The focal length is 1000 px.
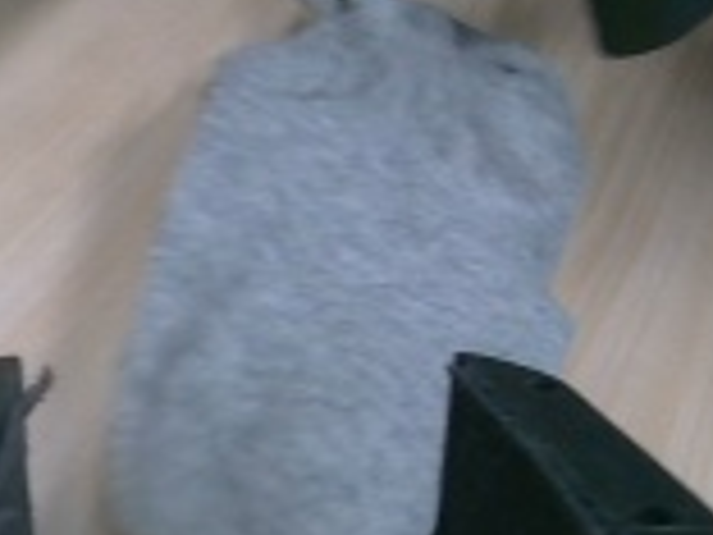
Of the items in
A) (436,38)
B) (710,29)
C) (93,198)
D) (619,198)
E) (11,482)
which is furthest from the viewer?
(710,29)

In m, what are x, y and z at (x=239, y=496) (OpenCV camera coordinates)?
(-0.016, 0.032, 0.135)

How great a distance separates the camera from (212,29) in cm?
20.9

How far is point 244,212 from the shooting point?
0.523ft

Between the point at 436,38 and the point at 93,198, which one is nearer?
the point at 93,198

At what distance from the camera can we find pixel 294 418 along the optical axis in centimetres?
14.7

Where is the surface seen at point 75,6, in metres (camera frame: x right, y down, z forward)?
(-0.056, -0.052, 0.196)

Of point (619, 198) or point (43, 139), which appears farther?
point (619, 198)

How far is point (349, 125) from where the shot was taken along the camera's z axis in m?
0.182

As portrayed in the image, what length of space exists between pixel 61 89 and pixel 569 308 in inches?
4.11

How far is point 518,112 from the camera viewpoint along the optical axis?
21.1cm

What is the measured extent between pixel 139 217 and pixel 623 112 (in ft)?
0.435

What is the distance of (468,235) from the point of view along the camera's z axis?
0.608ft

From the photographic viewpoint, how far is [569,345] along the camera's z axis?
18.1cm

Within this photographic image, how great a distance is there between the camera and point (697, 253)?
23.1 centimetres

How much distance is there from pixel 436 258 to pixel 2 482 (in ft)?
0.360

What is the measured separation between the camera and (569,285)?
0.677 feet

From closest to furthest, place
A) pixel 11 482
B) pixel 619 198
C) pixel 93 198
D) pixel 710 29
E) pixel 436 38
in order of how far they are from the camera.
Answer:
pixel 11 482, pixel 93 198, pixel 436 38, pixel 619 198, pixel 710 29

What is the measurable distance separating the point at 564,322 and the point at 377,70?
0.057 metres

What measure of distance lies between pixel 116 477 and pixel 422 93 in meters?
0.104

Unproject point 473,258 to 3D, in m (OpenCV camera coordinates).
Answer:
(0.019, -0.001, 0.182)

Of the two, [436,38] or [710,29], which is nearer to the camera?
[436,38]

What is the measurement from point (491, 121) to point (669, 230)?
5.2 cm
